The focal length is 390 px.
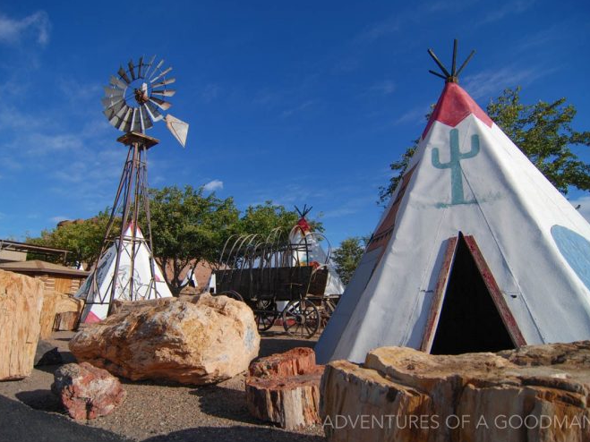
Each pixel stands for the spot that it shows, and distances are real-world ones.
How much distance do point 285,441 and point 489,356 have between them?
68.4 inches

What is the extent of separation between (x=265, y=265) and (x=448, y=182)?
20.4 feet

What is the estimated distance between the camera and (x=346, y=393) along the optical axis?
2166mm

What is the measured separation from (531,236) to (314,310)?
5662 millimetres

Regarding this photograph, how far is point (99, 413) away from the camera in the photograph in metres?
3.53

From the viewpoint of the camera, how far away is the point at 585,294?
390 centimetres

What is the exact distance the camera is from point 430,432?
1776 millimetres

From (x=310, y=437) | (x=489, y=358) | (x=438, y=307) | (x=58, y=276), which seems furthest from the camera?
(x=58, y=276)

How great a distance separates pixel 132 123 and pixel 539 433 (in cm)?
1183

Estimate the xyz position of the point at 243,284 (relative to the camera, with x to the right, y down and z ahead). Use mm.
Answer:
(-1283, 1584, 9773)

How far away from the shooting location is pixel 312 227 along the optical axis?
81.4ft

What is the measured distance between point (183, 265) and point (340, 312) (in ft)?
61.5

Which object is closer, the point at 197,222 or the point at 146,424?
the point at 146,424

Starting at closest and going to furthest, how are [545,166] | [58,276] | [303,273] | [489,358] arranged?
[489,358] → [303,273] → [545,166] → [58,276]

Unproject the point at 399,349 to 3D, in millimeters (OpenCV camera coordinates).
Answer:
(660, 812, 2475)

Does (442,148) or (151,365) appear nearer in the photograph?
(151,365)

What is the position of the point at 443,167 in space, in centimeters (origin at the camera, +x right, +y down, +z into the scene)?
(201, -72, 533)

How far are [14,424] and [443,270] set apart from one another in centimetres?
412

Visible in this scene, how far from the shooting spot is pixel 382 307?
4.40 meters

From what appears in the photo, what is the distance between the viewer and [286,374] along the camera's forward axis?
4026mm

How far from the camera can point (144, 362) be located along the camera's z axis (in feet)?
14.4

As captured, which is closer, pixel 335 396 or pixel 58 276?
pixel 335 396

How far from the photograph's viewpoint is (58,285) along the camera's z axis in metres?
19.0
